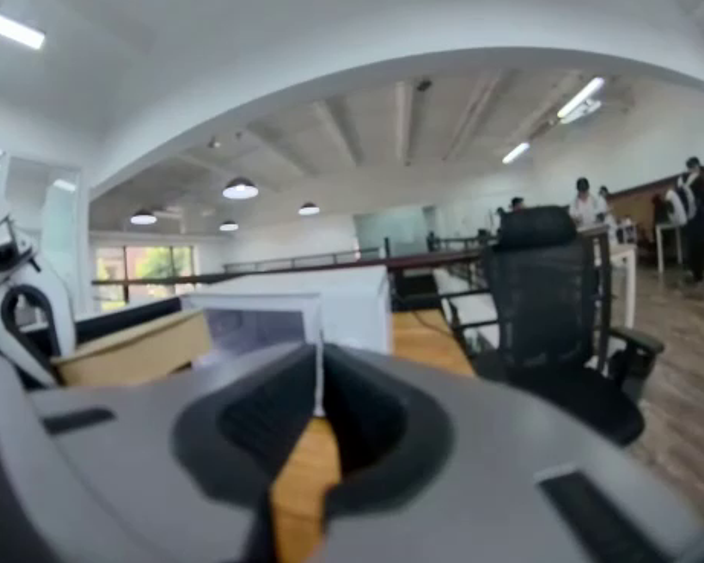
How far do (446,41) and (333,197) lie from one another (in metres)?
4.503

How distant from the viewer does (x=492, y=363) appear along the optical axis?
92.5 centimetres

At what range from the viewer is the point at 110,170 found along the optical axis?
5.074 feet

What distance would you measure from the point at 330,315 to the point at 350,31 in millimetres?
1751

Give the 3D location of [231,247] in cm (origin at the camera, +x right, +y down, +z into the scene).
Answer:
(-302.9, -77.6, 527.4)

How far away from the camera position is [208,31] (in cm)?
105.6

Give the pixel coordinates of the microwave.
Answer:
(283, 313)

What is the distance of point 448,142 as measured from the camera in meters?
4.327

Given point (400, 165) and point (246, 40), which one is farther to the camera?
point (400, 165)

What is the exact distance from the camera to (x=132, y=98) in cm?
133.3

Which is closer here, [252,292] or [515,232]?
[252,292]

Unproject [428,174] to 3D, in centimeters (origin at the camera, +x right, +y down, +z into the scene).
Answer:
(184.0, -240.7, 493.8)

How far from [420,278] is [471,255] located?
4302mm

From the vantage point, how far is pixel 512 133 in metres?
3.787

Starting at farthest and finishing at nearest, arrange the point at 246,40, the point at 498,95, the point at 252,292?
the point at 498,95 → the point at 246,40 → the point at 252,292

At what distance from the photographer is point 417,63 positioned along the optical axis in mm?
1016

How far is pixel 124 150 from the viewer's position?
145.9 cm

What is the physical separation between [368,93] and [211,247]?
5021 mm
